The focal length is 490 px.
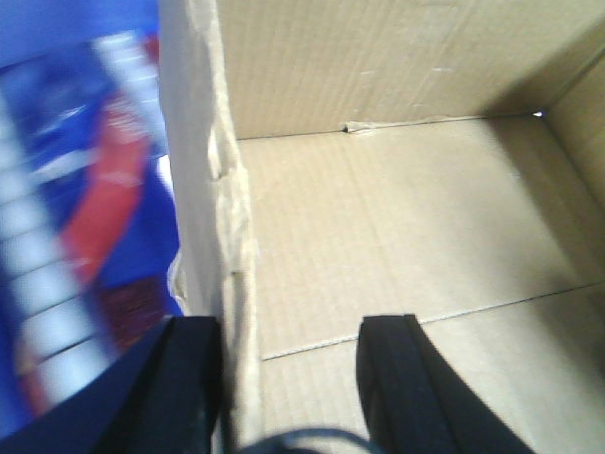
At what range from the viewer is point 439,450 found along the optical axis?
6.8 cm

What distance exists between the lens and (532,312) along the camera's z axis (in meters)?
0.327

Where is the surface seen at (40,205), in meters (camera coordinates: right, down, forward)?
(-0.209, -0.017, 0.386)

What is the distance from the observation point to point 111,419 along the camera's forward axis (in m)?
0.068

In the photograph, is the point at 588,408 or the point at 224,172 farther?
the point at 588,408

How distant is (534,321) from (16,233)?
14.74 inches

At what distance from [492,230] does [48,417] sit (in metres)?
0.329

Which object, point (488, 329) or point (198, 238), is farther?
point (488, 329)

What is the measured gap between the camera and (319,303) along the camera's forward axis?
11.62 inches

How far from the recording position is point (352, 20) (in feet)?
0.877

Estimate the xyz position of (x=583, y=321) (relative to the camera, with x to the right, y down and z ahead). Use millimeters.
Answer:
(184, 61, 333)

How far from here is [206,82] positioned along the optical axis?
0.348 feet

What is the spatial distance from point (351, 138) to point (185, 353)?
287 millimetres

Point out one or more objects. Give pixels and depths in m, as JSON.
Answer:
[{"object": "open carton", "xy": [396, 216], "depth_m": 0.339}]

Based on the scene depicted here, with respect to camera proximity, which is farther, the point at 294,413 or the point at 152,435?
the point at 294,413

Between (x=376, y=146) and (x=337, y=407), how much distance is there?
0.183 metres

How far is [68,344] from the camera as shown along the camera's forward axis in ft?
1.096

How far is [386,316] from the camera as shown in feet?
0.337
